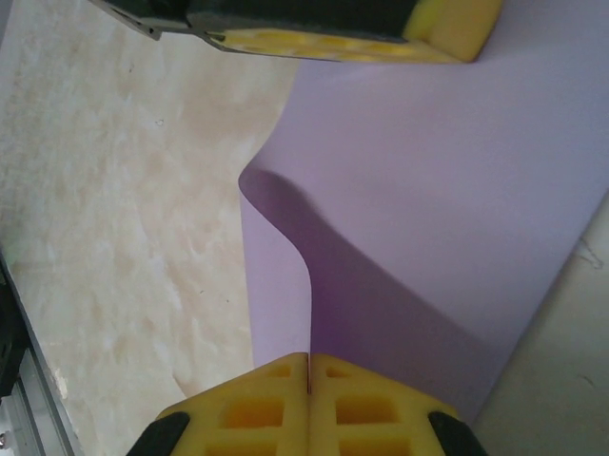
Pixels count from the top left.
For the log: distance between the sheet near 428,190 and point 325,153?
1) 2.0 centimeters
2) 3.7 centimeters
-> 2
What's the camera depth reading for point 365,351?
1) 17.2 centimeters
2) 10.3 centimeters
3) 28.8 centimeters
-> 2
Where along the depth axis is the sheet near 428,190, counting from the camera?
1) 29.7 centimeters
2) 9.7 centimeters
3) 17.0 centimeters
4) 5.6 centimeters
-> 2
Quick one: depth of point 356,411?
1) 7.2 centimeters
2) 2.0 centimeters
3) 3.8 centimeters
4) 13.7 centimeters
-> 1
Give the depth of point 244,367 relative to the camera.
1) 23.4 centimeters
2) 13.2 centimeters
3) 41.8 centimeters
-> 2
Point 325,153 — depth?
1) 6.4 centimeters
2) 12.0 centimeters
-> 2
